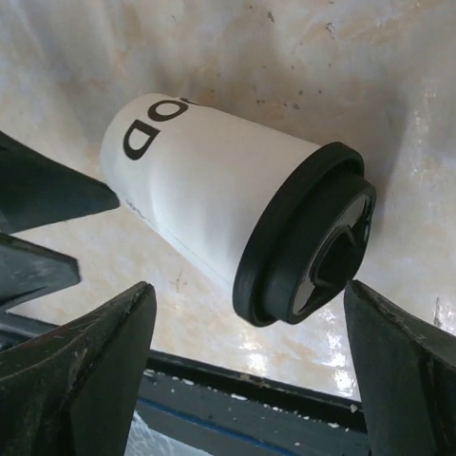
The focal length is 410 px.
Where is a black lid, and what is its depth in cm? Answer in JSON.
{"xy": [306, 246], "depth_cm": 14.7}
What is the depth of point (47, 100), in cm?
30.0
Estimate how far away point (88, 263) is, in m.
0.396
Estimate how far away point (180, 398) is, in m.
0.442
